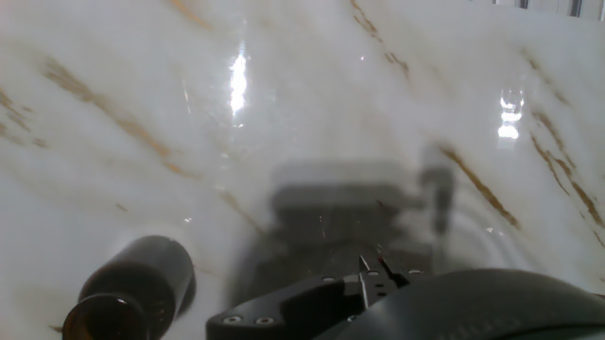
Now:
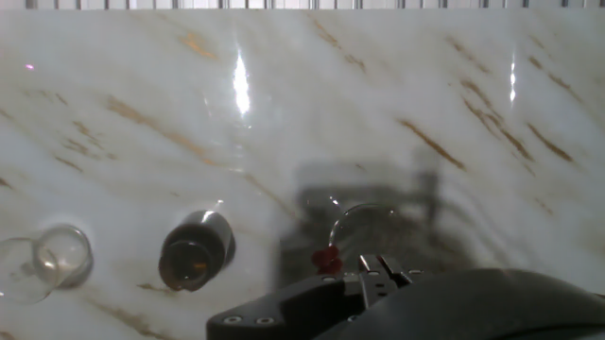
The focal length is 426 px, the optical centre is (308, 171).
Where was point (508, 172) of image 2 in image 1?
[572, 238]
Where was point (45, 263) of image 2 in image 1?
out of view
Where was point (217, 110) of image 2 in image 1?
[199, 99]
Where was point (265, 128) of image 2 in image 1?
[261, 134]
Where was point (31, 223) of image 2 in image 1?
out of view
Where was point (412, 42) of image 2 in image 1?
[476, 48]
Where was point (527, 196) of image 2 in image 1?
[590, 273]
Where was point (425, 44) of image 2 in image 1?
[492, 54]
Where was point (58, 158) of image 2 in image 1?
out of view
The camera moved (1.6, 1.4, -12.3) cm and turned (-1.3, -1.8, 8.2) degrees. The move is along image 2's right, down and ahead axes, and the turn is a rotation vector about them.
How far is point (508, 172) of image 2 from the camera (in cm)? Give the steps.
In image 1: (572, 238)
Lens distortion: small
With the camera's turn undone = (572, 238) rotated by (1.3, 1.8, -8.2) degrees = (597, 189)
Shift in x = 597 − 508 = 89 px
Pixels from centre = 597 − 308 = 289 px
Depth = (focal length × move right − pixels from centre × move ahead) ÷ shift = (426 × 1.6 − 289 × (-12.3)) ÷ 89 = (681.6 − (-3554.7)) ÷ 89 = 4236.3 ÷ 89 = 47.6 cm
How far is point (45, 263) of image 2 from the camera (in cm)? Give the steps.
In image 1: out of view, so can't triangulate
Depth by eye ≈ 43.2 cm
